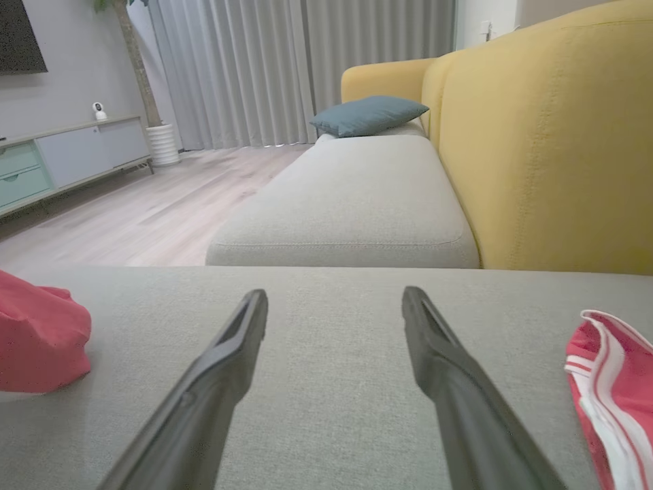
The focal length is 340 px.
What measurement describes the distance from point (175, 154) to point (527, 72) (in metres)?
3.521

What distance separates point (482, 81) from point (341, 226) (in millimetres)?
447

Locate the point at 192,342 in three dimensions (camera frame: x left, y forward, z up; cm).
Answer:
(13.8, 34.0, -10.1)

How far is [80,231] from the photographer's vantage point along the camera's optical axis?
6.169ft

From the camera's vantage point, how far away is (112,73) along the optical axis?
10.144 ft

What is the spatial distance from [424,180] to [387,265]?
0.368 m

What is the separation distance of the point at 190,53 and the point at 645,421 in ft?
14.428

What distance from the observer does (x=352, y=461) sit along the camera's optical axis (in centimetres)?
21.4

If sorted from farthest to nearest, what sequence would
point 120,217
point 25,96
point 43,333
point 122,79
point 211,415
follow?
point 122,79 → point 25,96 → point 120,217 → point 43,333 → point 211,415

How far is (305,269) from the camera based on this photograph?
500 mm

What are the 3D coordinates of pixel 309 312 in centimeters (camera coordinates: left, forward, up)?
(2.0, 37.0, -7.5)

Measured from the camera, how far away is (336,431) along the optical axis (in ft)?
0.768

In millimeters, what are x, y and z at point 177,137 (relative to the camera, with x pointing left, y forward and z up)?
(1772, 4104, 1270)

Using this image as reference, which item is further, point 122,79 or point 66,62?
point 122,79

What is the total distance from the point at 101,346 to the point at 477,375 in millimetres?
404

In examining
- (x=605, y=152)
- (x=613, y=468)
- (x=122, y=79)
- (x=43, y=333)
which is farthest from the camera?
(x=122, y=79)

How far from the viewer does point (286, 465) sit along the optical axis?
21.7 centimetres

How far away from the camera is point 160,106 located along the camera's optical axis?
3.685 m

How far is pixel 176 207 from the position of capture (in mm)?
2120

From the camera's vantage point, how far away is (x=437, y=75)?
1571 millimetres

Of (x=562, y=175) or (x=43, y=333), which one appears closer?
(x=43, y=333)

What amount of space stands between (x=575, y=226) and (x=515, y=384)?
34.0 cm

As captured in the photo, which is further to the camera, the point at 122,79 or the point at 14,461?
the point at 122,79
